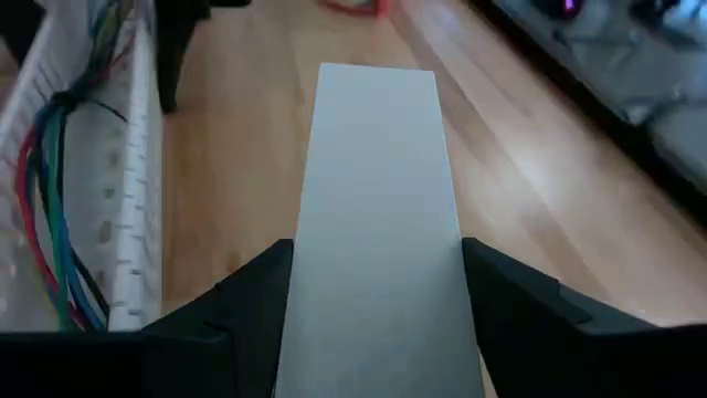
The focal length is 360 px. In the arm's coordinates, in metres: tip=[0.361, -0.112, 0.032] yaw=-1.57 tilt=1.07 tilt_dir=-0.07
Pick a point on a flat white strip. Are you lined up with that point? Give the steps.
Flat white strip: pixel (376, 166)
Spot straight below the gripper: (388, 260)
Offset right in the image ≈ -0.007 m
Offset up in the image ≈ 0.019 m
Image right, in the arm's axes = (cos(yaw), sin(yaw)) = (cos(-1.57), sin(-1.57)) = (0.001, -1.000)
Image up, in the arm's axes = (-sin(yaw), cos(yaw)) = (1.000, 0.001)
Move = offset right × image right + offset up × image up = -0.007 × (0.001, -1.000) + 0.019 × (1.000, 0.001) = (0.019, 0.007) m
Goal = tip + move = (0.361, -0.112) + (0.019, 0.007) = (0.380, -0.105) m
Length of the move = √(0.019² + 0.007²) = 0.02025 m
Lined up (within 0.02 m)? 0.02025 ≥ 0.02, so no
